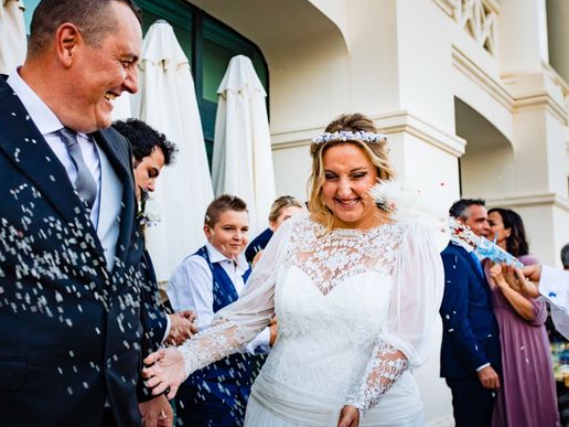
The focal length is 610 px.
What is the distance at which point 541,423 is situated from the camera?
498 cm

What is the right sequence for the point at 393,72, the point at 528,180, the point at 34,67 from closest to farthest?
the point at 34,67 → the point at 393,72 → the point at 528,180

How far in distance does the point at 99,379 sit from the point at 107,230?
1.58ft

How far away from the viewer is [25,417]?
162 cm

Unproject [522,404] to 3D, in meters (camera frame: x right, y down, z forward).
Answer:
(1.93, 1.55, 5.02)

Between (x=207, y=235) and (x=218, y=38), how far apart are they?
2954mm

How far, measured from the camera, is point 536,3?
34.8 ft

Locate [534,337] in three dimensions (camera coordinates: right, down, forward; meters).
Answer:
(2.05, 1.02, 5.09)

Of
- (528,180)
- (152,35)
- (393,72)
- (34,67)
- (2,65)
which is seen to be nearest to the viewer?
(34,67)

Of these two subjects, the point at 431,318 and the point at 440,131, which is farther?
the point at 440,131

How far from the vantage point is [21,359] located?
5.25ft

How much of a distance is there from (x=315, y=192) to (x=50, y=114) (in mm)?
1428

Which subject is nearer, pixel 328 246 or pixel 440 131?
pixel 328 246

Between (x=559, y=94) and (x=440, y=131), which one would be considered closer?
(x=440, y=131)

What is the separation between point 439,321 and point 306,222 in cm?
337

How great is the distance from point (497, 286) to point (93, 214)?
3966mm

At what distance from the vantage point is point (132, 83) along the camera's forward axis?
1991 mm

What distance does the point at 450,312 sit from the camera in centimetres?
446

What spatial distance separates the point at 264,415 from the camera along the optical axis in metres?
2.66

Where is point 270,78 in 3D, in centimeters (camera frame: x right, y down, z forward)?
(-16, -149, 682)

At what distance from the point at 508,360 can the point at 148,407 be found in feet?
12.1

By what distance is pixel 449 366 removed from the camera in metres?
4.49

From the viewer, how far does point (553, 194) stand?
10.2 m
